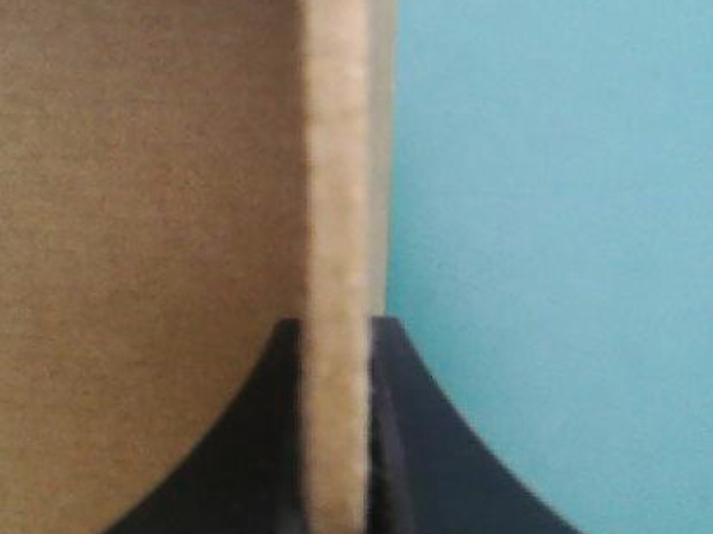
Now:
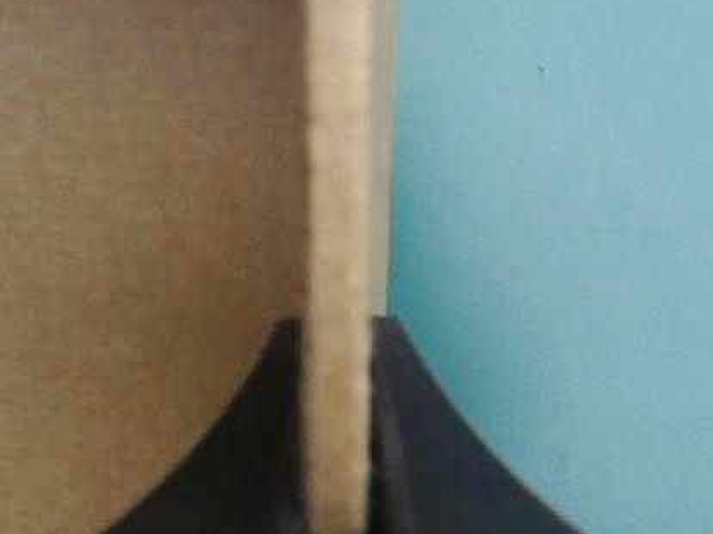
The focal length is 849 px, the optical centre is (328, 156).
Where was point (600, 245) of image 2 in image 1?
[455, 115]
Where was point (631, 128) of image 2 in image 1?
[477, 13]
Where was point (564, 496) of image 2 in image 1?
[433, 333]
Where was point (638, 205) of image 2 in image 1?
[485, 79]
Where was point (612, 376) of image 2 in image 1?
[470, 226]
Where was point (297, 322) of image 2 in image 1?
on the gripper
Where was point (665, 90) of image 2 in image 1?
out of view
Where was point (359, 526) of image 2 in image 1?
on the gripper
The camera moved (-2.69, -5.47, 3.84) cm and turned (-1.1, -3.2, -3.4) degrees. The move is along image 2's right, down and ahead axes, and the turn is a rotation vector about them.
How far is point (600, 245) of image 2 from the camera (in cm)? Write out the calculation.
Match in image 1: (455, 115)
Lens distortion: small
With the camera's turn undone = (455, 115) rotated by (1.1, 3.2, 3.4) degrees = (507, 107)
Parallax in y = 107 − 245 = -138 px
Pixels from centre = 107 − 156 = -49 px
Depth = (focal length × move down − pixels from centre × move ahead) ÷ parallax = (849 × (-5.47) − (-49) × 3.84) ÷ (-138) = (-4644.03 − (-188.16)) ÷ (-138) = -4455.87 ÷ (-138) = 32.3 cm
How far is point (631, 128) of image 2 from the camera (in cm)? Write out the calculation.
Match in image 1: (477, 13)
Lens distortion: small
With the camera's turn undone = (477, 13) rotated by (1.1, 3.2, 3.4) degrees = (536, 5)
Parallax in y = 5 − 128 = -123 px
Pixels from centre = 5 − 156 = -151 px
Depth = (focal length × move down − pixels from centre × move ahead) ÷ parallax = (849 × (-5.47) − (-151) × 3.84) ÷ (-123) = (-4644.03 − (-579.84)) ÷ (-123) = -4064.19 ÷ (-123) = 33.0 cm
